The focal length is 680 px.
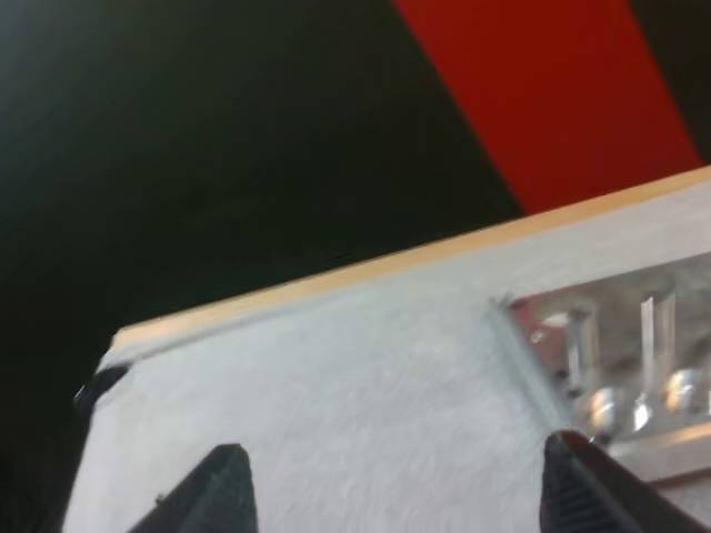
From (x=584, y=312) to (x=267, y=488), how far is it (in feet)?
0.897

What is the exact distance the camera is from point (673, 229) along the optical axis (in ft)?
2.380

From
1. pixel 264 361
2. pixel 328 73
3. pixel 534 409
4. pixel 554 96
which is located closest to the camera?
pixel 534 409

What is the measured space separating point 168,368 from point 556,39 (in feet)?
2.472

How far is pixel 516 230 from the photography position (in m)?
0.801

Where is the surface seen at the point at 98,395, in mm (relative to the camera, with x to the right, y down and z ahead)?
(-272, 117, 683)

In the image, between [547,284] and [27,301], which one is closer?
[547,284]

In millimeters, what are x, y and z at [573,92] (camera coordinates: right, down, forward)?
(326, -298, 1087)

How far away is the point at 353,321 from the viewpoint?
2.305 feet

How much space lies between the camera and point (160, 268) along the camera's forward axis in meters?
1.135

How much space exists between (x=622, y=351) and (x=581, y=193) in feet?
2.430

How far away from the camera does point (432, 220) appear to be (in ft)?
3.813

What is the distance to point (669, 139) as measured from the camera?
3.780 ft

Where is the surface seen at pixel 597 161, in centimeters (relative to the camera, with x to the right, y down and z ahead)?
(38.6, -19.9, 115.3)

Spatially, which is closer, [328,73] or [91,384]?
[91,384]

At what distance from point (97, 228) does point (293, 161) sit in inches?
13.04

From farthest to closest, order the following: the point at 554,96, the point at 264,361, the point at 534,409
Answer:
the point at 554,96 → the point at 264,361 → the point at 534,409

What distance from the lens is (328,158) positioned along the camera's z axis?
1080mm

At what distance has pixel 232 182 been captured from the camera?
107.8 centimetres

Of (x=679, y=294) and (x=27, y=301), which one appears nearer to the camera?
(x=679, y=294)

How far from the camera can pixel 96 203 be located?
106.5cm

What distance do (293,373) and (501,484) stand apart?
239mm

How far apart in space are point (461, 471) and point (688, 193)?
1.564ft
